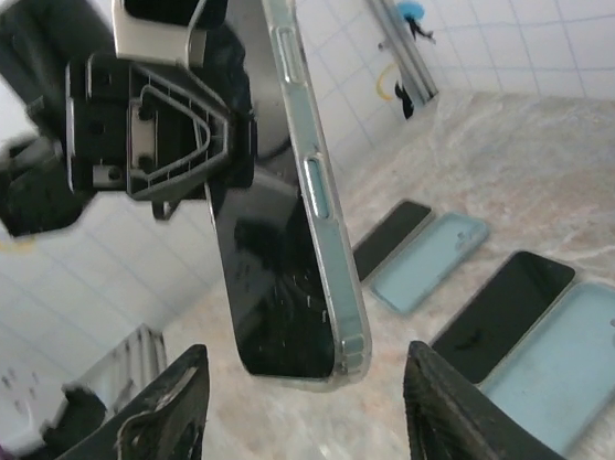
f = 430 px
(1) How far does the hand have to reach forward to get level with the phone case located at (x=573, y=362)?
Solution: 7.4 inches
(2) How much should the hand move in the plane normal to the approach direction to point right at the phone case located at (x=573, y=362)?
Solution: right 8.6 inches and down 7.5 inches
